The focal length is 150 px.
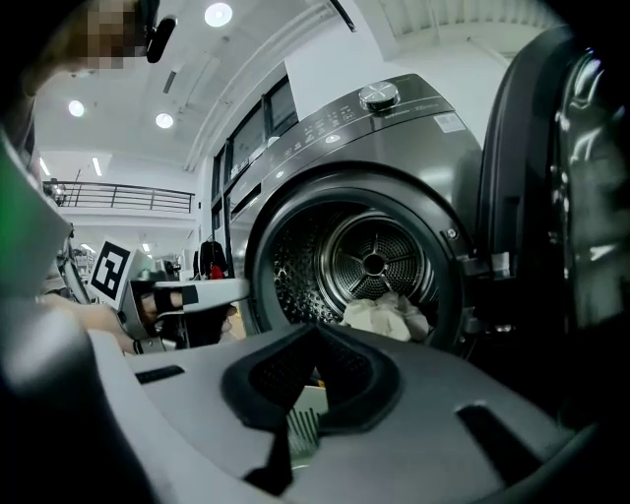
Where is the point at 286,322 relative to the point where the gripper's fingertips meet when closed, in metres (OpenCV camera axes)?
(-0.074, 0.158, 0.292)

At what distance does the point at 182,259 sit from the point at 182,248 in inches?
29.21

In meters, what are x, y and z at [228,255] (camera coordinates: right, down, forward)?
(-1.886, 0.129, 2.983)

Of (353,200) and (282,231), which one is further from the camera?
(282,231)

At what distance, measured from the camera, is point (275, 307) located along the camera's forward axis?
1.267ft

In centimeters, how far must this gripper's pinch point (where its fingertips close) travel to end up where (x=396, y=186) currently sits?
20.1

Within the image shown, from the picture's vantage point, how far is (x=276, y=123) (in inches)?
90.38

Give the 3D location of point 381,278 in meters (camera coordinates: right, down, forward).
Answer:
(0.301, 0.129, 0.629)

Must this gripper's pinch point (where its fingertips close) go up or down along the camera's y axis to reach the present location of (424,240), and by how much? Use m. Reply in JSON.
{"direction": "up", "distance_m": 0.065}

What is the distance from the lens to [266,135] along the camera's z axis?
235.0 centimetres

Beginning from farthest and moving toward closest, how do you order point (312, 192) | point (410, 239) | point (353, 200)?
point (410, 239) > point (312, 192) > point (353, 200)

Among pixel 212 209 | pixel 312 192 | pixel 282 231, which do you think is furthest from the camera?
pixel 212 209

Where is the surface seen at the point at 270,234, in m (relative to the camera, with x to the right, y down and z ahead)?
(-0.102, -0.034, 0.330)

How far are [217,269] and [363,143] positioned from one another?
3.228m

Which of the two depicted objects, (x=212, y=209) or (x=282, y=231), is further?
(x=212, y=209)

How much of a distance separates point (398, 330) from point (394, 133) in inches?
13.53

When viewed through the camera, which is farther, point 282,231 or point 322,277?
point 322,277

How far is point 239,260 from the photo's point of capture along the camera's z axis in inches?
15.22

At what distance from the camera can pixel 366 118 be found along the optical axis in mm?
184

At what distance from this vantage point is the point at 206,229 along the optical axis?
11.543 ft

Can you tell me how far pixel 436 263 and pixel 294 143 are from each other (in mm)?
321

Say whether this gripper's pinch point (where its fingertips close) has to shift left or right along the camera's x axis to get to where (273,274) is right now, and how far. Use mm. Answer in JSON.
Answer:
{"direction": "left", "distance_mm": 106}

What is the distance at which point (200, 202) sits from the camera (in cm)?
360.9

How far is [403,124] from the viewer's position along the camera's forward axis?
0.157 metres

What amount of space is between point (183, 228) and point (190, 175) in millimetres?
2131

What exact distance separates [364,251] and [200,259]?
3154 millimetres

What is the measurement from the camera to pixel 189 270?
352.5 cm
